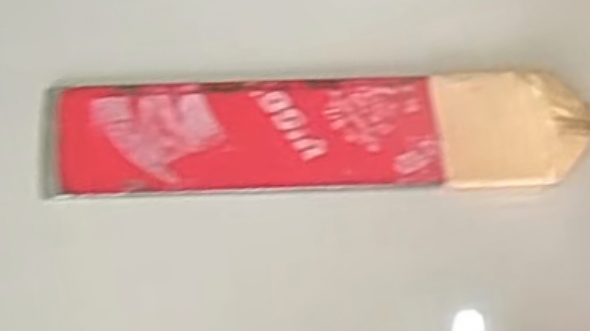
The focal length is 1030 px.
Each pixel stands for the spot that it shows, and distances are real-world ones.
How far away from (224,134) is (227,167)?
0.011 m

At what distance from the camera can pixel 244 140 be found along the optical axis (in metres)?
0.306

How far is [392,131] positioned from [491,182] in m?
0.033

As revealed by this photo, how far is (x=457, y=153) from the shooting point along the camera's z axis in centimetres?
30.8

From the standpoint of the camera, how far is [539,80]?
319mm

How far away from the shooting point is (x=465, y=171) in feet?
1.003

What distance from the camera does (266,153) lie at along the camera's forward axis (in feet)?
0.998

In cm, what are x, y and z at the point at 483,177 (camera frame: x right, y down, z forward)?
(5.6, 0.4, 30.4)

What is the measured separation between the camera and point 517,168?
305mm

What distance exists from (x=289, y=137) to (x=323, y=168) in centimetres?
1.4

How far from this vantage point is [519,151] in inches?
12.11

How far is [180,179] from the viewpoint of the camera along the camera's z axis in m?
0.298

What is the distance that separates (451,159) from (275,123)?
0.175 feet

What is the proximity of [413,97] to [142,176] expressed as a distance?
0.086m

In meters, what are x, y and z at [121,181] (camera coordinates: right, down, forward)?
(-0.049, 0.004, 0.296)

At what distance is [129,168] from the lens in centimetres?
29.7

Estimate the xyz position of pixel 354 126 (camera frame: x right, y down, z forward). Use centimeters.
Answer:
(1.8, -1.2, 31.0)

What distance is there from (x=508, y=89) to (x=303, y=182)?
7.1 centimetres
